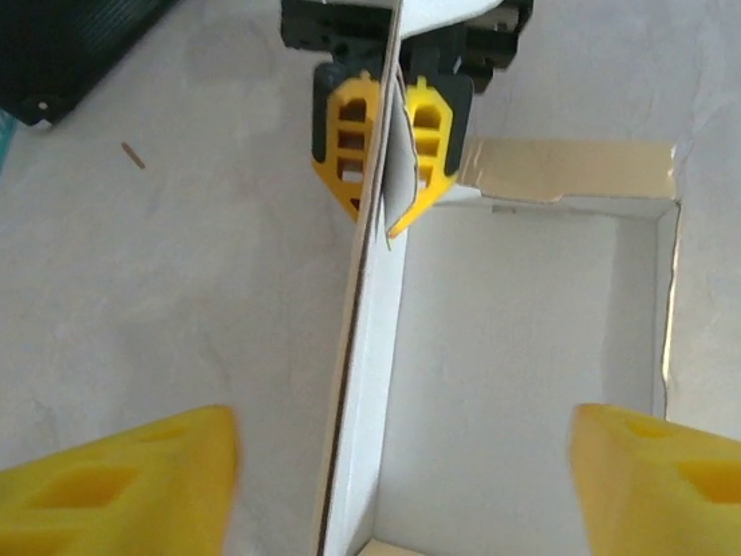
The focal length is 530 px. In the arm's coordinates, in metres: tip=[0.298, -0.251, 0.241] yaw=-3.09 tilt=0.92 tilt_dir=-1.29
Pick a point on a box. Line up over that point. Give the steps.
Box: at (515, 328)
Spot straight below the gripper: (517, 462)
Error right in the picture ≈ 0.005 m
Error up in the picture ≈ 0.073 m
Picture right, in the arm's axes = (cos(yaw), sin(yaw)) = (cos(-3.09), sin(-3.09)) = (-0.999, -0.052)
Picture up, in the arm's axes = (-sin(yaw), cos(yaw)) = (0.052, -0.999)
Move = error right * picture right + error up * picture up = 0.005 * (-0.999, -0.052) + 0.073 * (0.052, -0.999) = (-0.001, -0.073) m
Target = tip + move = (0.298, -0.251) + (-0.001, -0.073) = (0.297, -0.324) m
Distance to move = sqrt((-0.001)^2 + (-0.073)^2) = 0.073 m
Lined up to begin with (within 0.02 m)? 0.073 >= 0.02, so no
